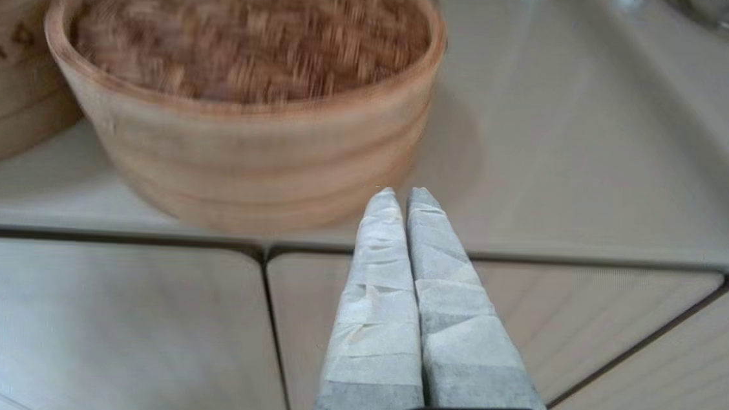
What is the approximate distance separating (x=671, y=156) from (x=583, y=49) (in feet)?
0.67

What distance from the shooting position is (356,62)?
0.27 meters

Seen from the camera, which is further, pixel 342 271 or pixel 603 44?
pixel 603 44

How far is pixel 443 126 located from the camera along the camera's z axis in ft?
1.36

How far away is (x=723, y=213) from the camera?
1.206 feet

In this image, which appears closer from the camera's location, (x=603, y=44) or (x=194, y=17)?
(x=194, y=17)

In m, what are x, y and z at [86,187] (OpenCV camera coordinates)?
(-0.211, -0.013, 0.317)

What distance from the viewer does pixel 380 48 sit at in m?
0.29

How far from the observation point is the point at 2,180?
315 mm

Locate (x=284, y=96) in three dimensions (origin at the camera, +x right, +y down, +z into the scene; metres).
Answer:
(-0.047, -0.063, 0.244)

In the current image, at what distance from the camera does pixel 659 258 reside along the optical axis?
34.3 cm

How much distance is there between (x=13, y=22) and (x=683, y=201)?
55.3 cm

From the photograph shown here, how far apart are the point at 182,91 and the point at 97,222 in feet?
0.43

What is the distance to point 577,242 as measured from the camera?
0.34 metres

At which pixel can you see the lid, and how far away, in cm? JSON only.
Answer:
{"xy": [249, 44], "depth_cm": 27.4}

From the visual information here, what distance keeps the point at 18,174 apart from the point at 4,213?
1.50 inches

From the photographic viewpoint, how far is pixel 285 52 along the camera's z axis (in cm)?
27.1

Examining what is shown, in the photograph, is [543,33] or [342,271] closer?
[342,271]
